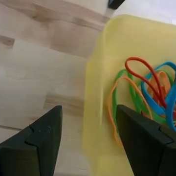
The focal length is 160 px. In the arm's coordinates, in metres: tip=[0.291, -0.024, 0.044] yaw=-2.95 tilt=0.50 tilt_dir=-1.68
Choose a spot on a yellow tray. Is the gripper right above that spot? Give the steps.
Yellow tray: at (157, 58)
Going straight down, the gripper lands at: (79, 112)
Gap right in the picture: about 0.096 m
Gap up in the picture: about 0.063 m
Picture right, in the arm's axes = (cos(yaw), sin(yaw)) = (cos(-2.95), sin(-2.95)) = (-0.982, -0.190)
Picture up, in the arm's axes = (-sin(yaw), cos(yaw)) = (0.190, -0.982)
Move = gap right * picture right + gap up * picture up = 0.096 * (-0.982, -0.190) + 0.063 * (0.190, -0.982) = (-0.082, -0.080) m
Goal = tip + move = (0.291, -0.024) + (-0.082, -0.080) = (0.209, -0.104) m
Distance to move = sqrt((-0.082)^2 + (-0.080)^2) = 0.115 m
Lined up (within 0.02 m)? 0.115 >= 0.02, so no
